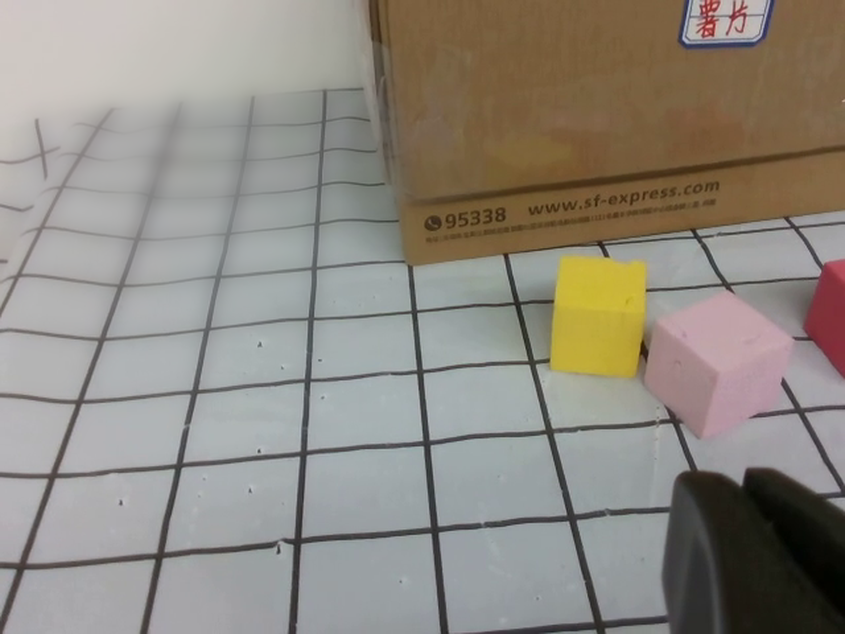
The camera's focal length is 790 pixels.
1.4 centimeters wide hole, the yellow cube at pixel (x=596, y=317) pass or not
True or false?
False
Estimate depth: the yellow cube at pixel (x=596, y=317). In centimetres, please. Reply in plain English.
Roughly 31.9 centimeters.
